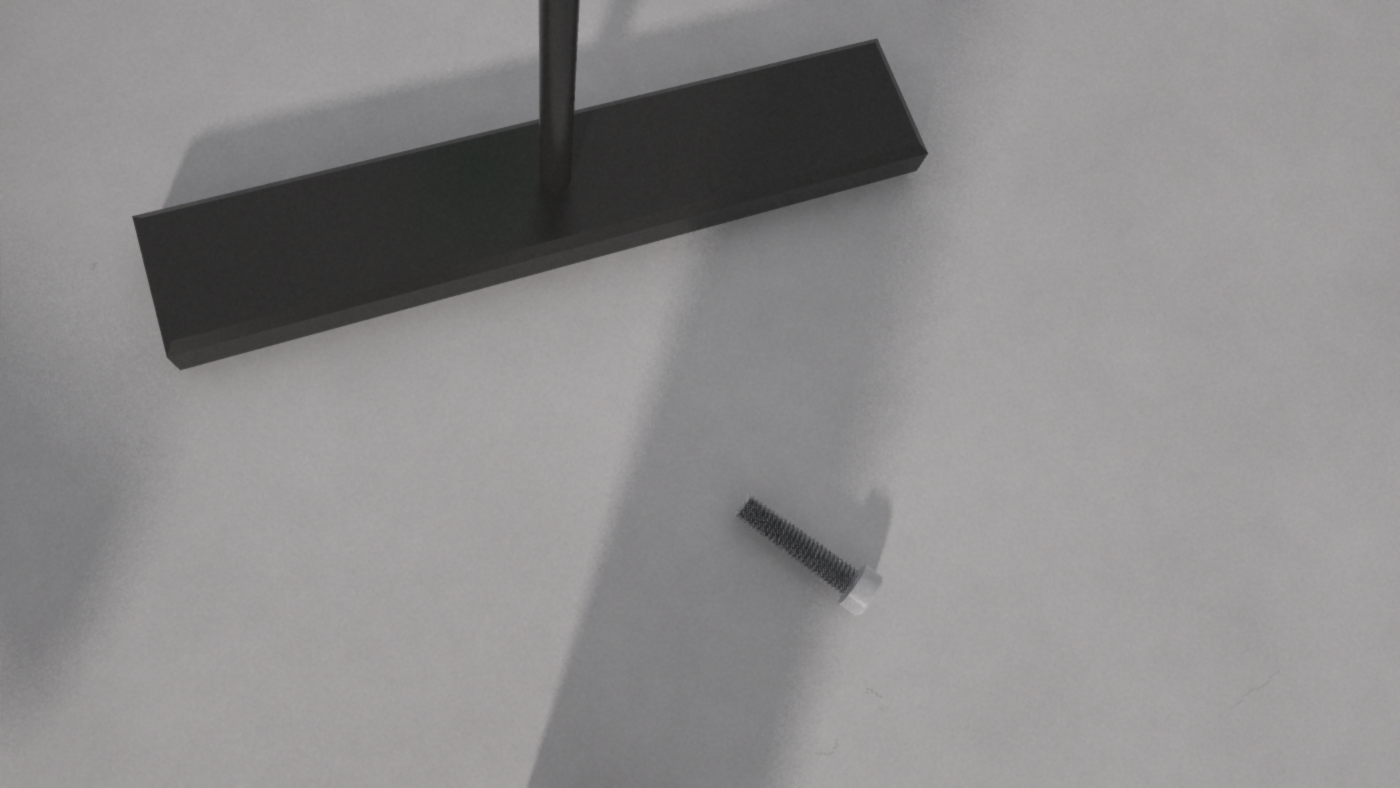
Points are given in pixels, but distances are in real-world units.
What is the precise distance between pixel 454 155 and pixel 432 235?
0.018 m

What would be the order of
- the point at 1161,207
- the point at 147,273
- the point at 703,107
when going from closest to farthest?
the point at 147,273 < the point at 703,107 < the point at 1161,207

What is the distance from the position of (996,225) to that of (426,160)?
0.125 m

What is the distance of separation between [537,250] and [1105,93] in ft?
0.470

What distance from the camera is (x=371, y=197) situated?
0.716ft

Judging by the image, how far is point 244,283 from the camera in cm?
21.0

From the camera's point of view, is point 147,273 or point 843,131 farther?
point 843,131

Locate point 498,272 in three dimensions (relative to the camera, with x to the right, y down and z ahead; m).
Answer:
(-0.040, -0.024, 0.221)

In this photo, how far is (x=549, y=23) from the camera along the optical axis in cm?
17.1

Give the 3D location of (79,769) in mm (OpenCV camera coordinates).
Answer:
(-108, 66, 193)

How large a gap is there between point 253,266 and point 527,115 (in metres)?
0.067

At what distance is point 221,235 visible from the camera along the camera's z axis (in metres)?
0.212

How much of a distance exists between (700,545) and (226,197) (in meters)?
0.115

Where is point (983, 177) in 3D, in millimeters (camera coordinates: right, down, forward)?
(65, -50, 253)

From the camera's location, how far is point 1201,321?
249 millimetres

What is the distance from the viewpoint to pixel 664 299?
0.765 ft

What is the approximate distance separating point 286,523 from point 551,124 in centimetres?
9.0

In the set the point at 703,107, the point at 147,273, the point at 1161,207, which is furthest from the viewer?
the point at 1161,207

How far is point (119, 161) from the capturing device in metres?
0.226

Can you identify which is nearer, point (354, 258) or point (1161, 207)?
point (354, 258)

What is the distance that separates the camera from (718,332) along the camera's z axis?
0.233 meters

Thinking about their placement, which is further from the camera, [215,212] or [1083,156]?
[1083,156]

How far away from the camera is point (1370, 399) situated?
0.818 feet
